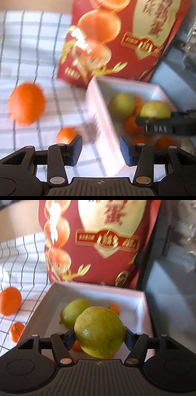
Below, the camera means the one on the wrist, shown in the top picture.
The surface at (26,117) — depth (meters)?
approx. 0.217 m

Distance of the surface at (1,48) from the lens (meters)?
approx. 0.272 m

Quick one: the surface at (14,67) or the surface at (134,148), which is farther out from the camera?
the surface at (14,67)

Find which of the surface at (92,38) and the surface at (108,169) lies farther from the camera.
the surface at (92,38)

